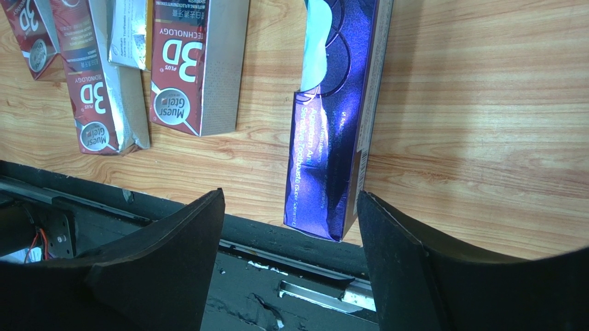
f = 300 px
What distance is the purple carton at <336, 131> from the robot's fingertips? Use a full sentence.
The straight-line distance between the gripper tips and the purple carton at <336, 131> is 4 cm.

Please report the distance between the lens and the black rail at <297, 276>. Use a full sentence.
In camera coordinates, the black rail at <297, 276> has a depth of 25 cm.

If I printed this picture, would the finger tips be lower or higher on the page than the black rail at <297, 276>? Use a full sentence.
In the picture, the finger tips appear higher than the black rail at <297, 276>.

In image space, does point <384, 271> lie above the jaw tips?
No.

